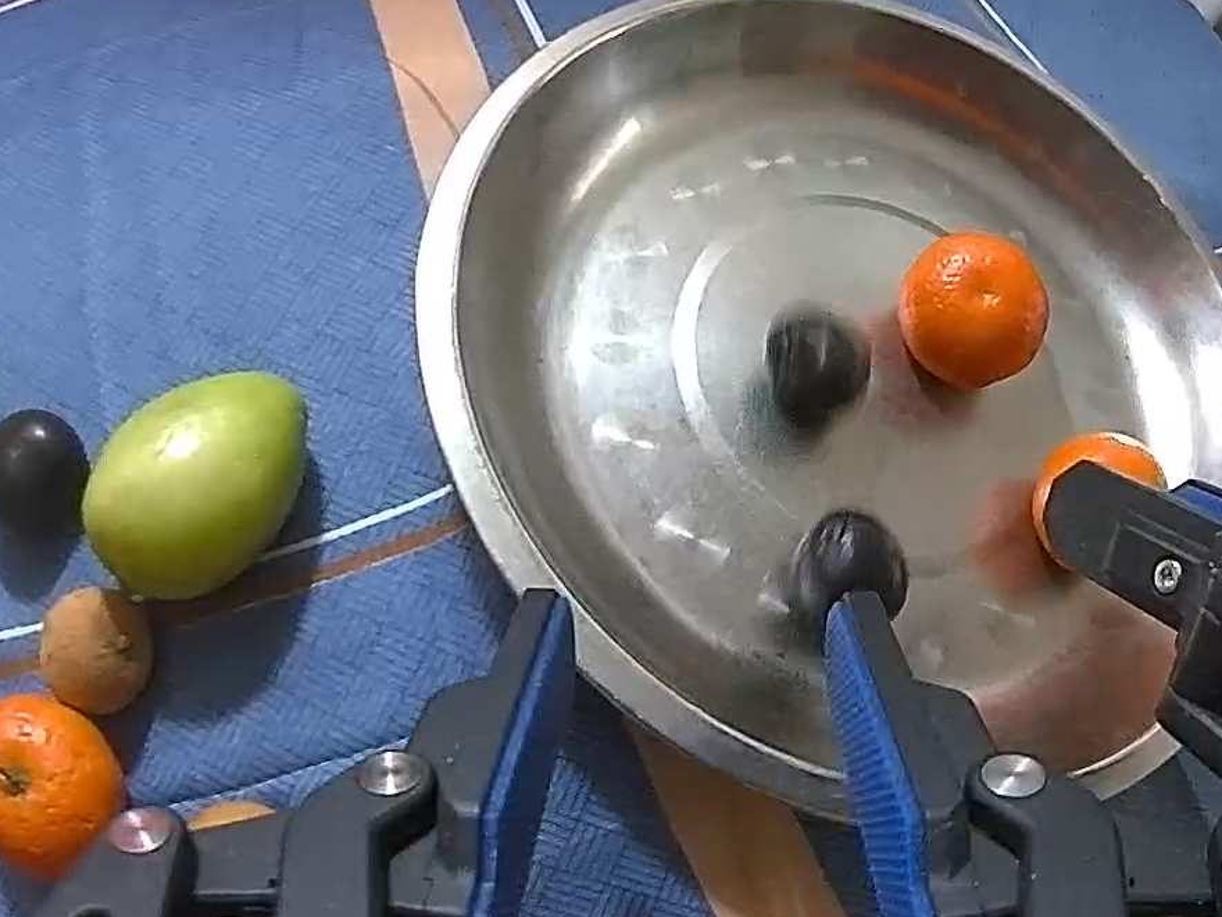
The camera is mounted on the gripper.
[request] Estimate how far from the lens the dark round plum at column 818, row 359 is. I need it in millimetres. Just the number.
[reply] 194
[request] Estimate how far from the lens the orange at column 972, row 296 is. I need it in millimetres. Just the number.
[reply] 197
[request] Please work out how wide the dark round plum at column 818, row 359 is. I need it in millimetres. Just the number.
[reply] 24
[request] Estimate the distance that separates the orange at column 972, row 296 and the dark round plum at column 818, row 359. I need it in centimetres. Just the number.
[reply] 4.2
